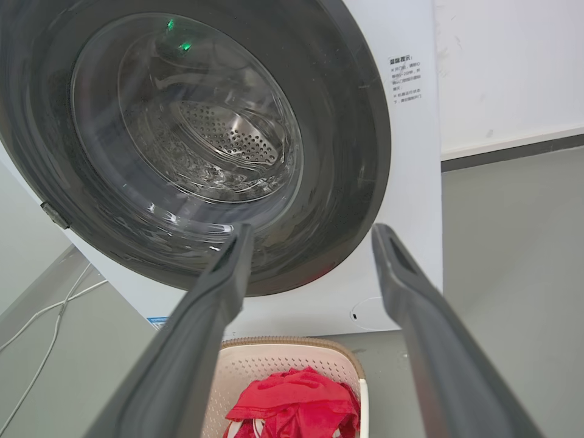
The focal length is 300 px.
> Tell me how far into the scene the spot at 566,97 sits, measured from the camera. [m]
0.808 meters.
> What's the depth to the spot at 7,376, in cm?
89.3 centimeters.
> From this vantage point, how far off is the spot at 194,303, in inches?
3.2 inches.
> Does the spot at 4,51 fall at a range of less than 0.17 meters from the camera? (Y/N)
N.
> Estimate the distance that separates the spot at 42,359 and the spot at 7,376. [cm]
11.9 centimeters.
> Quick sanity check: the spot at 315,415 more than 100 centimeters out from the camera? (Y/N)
N.
